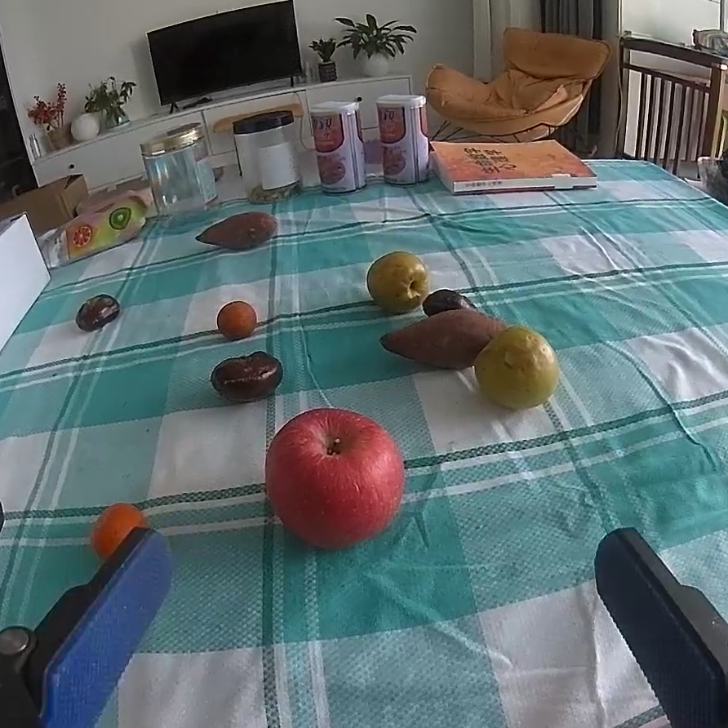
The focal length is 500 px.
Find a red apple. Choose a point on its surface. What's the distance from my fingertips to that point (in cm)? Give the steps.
Where the fingertips would meet: pixel (384, 525), depth ≈ 12.9 cm
Red apple: pixel (334, 472), depth ≈ 21.9 cm
Forward = object depth - fingertip depth = 21.9 - 12.9 = 9.0 cm
Right of the fingertips ≈ -2.2 cm
Down from the fingertips ≈ 0.1 cm
Straight-line distance = √(forward² + right² + down²) = √(9.0² + (-2.2)² + 0.1²) = 9.3 cm
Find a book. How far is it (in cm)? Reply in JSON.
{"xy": [465, 166], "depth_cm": 61.3}
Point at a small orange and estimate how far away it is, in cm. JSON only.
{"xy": [117, 519], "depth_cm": 23.8}
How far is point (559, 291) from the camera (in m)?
0.414
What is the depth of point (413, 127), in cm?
58.9
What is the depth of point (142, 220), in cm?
59.2
